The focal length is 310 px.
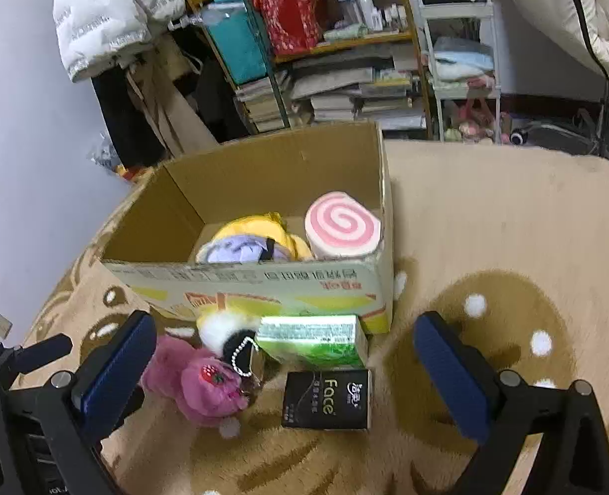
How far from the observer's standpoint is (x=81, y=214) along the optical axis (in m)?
1.074

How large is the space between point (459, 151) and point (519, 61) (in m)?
0.978

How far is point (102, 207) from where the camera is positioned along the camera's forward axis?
1.158m

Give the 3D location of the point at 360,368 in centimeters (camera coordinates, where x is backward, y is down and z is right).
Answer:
(-23.0, 9.7, 4.6)

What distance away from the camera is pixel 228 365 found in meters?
0.235

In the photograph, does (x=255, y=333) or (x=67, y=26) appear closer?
(x=255, y=333)

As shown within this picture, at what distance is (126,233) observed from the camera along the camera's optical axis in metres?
0.270

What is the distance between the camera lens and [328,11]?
81.0 centimetres

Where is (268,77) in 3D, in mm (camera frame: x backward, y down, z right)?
(-931, -580, -118)

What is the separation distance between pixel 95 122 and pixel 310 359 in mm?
1373

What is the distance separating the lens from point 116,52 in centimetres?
65.0

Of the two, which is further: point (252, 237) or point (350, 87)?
point (350, 87)

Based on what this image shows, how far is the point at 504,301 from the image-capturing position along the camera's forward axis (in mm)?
217

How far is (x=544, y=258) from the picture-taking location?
8.72 inches

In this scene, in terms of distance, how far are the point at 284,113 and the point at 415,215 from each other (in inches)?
29.91

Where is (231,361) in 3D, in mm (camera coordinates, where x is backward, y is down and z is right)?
(-232, 93, -58)

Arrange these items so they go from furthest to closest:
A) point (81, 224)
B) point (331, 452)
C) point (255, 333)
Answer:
1. point (81, 224)
2. point (255, 333)
3. point (331, 452)

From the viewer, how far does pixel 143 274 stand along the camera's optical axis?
8.99 inches

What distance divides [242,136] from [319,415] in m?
1.246

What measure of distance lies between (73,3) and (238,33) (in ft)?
1.879

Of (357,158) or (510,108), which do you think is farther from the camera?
(510,108)

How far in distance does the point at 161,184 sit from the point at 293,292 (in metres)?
0.217

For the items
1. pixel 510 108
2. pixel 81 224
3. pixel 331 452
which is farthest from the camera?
pixel 81 224
